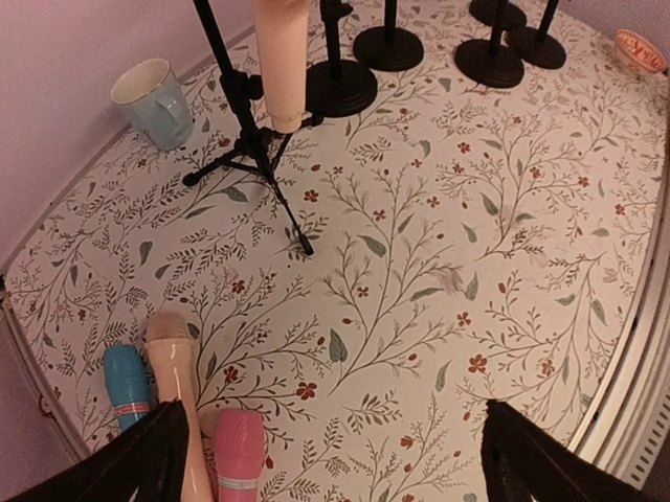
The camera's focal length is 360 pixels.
In the plane normal to the approach direction, the tool must move to align with the tripod at 243,88 by 76 millimetres left and 89 millimetres up.
In the plane normal to the approach direction, the tool must move to align with the pink microphone at 241,449 by 75 millimetres left and 174 millimetres down.
Taken left-right from the claw, the blue microphone at 127,384 is located 197 millimetres left.
The axial distance from the jaws to the tripod at 243,88 is 244 millimetres.
To be level with the blue microphone at 127,384, the gripper must still advance 139 millimetres.
Moving straight along its axis, the tool tip reaches the level of the pink microphone at 241,449 after 97 millimetres.
